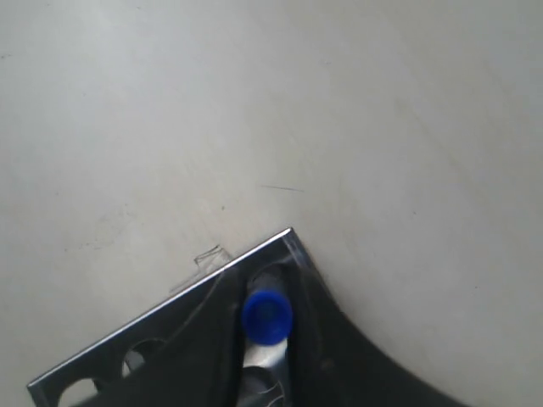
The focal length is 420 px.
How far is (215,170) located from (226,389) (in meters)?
0.183

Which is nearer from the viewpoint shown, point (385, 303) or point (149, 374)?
point (149, 374)

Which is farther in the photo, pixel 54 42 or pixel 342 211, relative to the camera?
pixel 54 42

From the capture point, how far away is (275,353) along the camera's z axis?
0.477 feet

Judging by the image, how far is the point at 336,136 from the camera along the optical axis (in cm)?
24.5

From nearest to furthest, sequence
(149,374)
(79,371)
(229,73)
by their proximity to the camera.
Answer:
(149,374)
(79,371)
(229,73)

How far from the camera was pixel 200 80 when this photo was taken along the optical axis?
9.95 inches

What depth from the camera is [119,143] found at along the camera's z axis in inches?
9.76

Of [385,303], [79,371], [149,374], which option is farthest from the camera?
[385,303]

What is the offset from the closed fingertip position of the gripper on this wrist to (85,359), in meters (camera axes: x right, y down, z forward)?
(-0.064, 0.029, 0.027)

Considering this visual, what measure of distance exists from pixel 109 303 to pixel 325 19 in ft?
0.684

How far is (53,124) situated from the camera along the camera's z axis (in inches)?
9.88

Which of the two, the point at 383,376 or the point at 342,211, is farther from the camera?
the point at 342,211

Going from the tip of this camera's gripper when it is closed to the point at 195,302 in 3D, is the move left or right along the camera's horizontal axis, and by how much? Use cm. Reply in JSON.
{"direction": "left", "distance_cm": 2.6}

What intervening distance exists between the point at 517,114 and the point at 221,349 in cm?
23.7

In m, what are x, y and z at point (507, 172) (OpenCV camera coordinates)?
(0.134, -0.007, 0.238)

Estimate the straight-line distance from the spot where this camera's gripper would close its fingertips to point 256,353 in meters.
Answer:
0.037

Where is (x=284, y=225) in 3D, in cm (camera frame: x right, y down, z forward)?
(0.8, 2.2, 23.8)

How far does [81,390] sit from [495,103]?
0.820 ft

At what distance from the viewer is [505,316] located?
0.746 ft

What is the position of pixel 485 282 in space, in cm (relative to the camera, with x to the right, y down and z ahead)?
(11.7, 5.3, 23.0)

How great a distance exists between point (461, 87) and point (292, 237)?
16.1cm

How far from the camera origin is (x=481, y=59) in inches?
9.81

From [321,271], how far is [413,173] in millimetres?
77

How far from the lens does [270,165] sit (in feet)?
0.798

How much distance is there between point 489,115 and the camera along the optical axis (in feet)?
0.800

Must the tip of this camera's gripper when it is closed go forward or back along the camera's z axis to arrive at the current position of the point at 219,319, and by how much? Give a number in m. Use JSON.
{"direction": "back", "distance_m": 0.034}
